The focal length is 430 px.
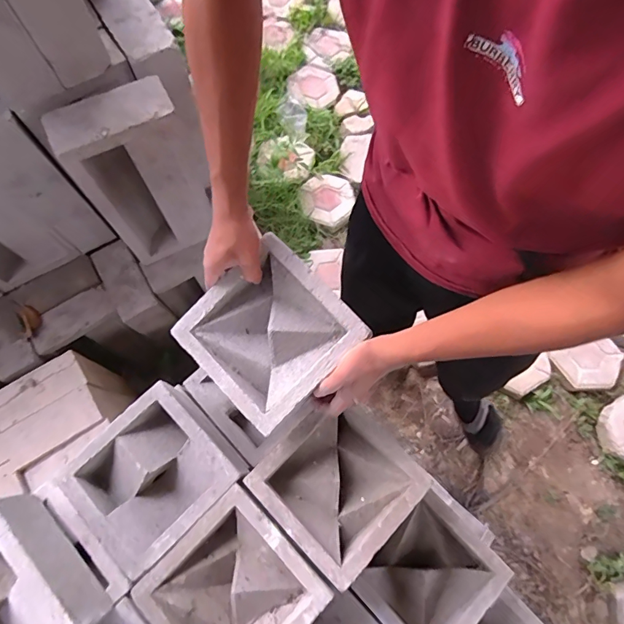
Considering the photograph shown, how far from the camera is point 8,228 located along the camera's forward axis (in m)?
0.90

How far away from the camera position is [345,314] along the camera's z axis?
0.58m

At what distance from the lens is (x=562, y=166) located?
0.829 feet

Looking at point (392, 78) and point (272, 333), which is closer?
point (392, 78)

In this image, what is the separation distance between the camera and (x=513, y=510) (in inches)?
49.70

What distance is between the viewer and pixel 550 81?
0.20 m

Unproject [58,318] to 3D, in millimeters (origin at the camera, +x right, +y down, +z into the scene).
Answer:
(-592, 15, 1011)

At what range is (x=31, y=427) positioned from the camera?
3.065 feet

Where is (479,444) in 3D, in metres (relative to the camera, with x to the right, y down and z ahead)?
(0.485, 0.384, 1.248)

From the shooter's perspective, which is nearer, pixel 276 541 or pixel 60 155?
pixel 276 541

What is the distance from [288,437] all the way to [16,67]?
67.4 cm

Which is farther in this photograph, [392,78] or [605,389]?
[605,389]

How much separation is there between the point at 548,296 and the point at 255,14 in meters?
0.40

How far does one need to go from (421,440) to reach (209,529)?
0.86m

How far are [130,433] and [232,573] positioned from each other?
0.837ft

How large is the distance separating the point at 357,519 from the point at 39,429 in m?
0.72

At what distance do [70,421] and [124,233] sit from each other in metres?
0.43

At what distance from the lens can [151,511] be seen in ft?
2.12

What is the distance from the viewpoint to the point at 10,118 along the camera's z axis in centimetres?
70.2

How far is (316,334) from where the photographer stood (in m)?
0.61

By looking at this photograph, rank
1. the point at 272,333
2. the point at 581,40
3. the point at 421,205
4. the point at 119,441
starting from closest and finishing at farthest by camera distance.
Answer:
the point at 581,40 → the point at 421,205 → the point at 272,333 → the point at 119,441

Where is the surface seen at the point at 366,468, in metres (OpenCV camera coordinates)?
(0.084, 0.240, 0.663)

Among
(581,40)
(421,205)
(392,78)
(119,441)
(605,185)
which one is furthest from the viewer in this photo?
(119,441)
